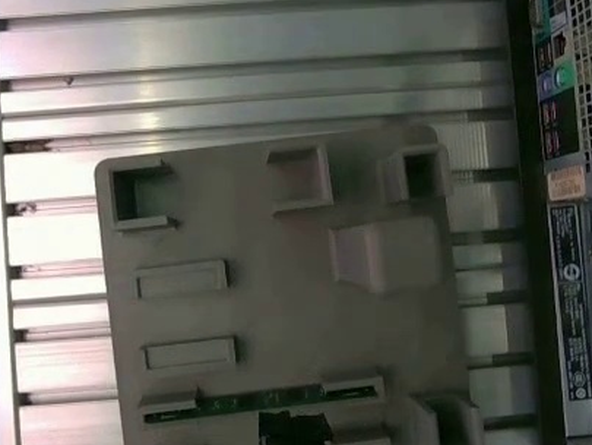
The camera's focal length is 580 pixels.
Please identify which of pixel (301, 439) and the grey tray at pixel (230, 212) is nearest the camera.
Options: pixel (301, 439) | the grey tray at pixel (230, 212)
pixel (301, 439)
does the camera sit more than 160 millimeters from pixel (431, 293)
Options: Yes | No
Yes
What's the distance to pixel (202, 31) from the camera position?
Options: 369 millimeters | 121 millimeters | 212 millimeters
369 millimeters
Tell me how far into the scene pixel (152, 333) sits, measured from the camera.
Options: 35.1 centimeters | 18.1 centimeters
35.1 centimeters
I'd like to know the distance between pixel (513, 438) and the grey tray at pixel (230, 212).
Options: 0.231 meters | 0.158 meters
0.231 meters
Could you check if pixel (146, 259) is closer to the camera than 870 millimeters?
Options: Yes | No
Yes
